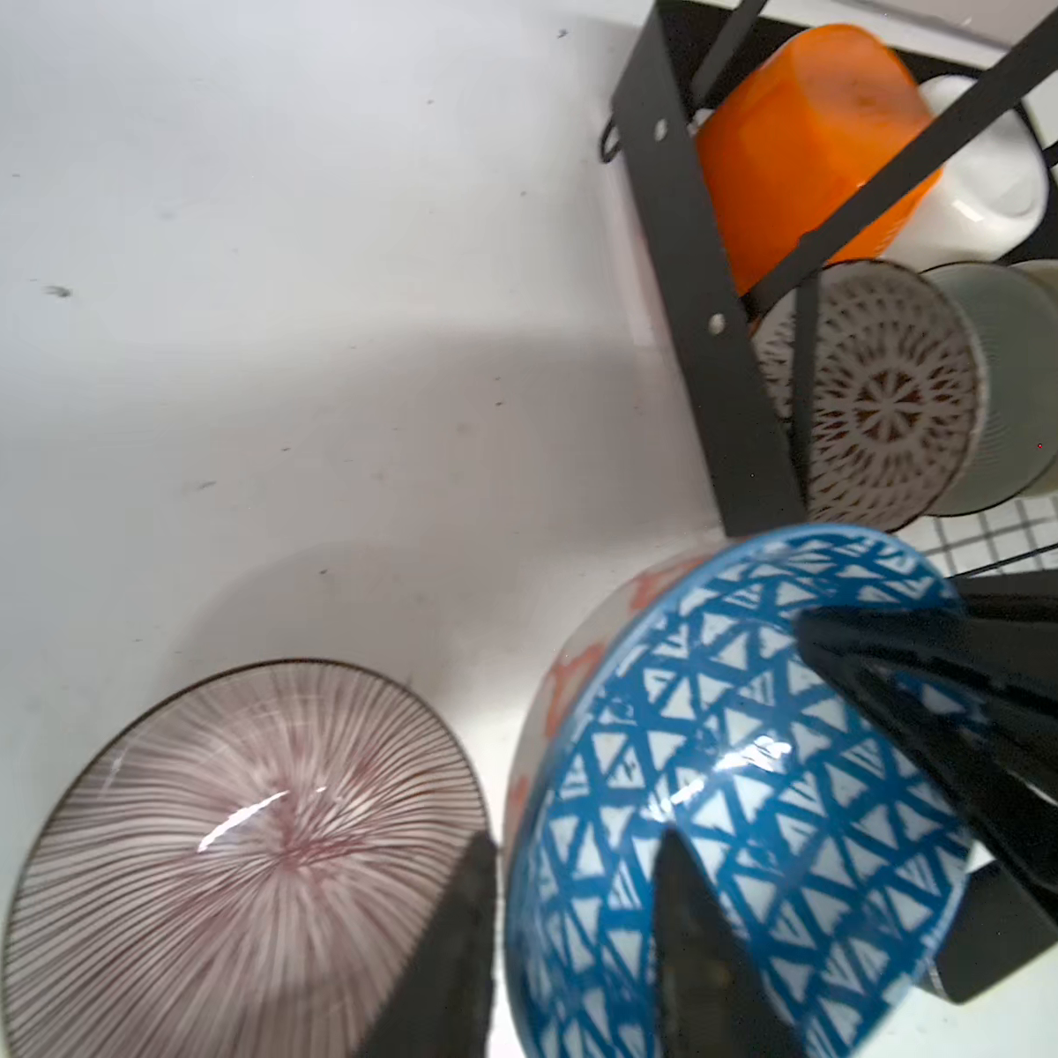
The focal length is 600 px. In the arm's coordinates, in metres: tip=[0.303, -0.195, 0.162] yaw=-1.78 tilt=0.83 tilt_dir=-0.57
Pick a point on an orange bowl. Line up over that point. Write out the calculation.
Orange bowl: at (826, 112)
Going straight down, the gripper lands at: (426, 775)
Offset right in the image ≈ 0.131 m
Offset up in the image ≈ 0.243 m
Image right, in the arm's axes = (cos(yaw), sin(yaw)) = (cos(-1.78), sin(-1.78)) = (-0.208, -0.978)
Image up, in the arm's axes = (-sin(yaw), cos(yaw)) = (0.978, -0.208)
Move = offset right · image right + offset up · image up = 0.131 · (-0.208, -0.978) + 0.243 · (0.978, -0.208) = (0.210, -0.179) m
Target = tip + move = (0.303, -0.195) + (0.210, -0.179) = (0.513, -0.374) m
Distance to move = √(0.210² + (-0.179)²) = 0.276 m
Lined up before the move (within 0.02 m)? 0.276 ≥ 0.02, so no
